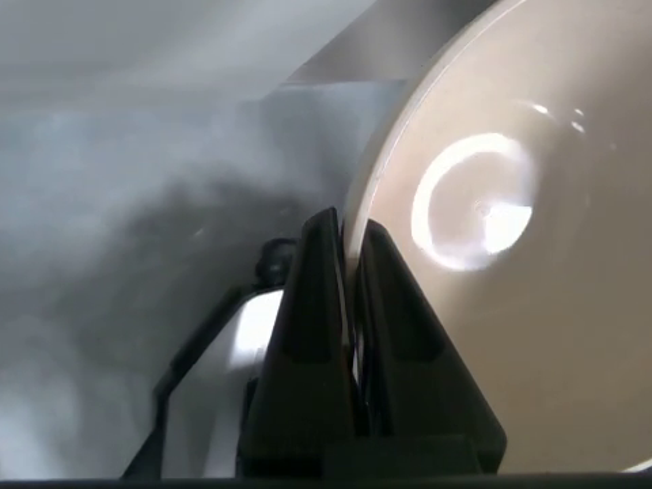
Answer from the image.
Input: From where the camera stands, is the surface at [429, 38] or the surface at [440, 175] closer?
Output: The closer one is the surface at [440, 175].
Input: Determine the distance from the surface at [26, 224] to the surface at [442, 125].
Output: They're about 0.622 meters apart.
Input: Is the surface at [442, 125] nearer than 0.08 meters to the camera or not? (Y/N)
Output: N
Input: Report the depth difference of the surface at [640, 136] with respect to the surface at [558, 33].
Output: Estimated 0.023 meters.
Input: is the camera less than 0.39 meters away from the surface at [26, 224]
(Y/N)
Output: N
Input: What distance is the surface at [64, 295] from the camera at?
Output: It's roughly 0.615 meters from the lens.
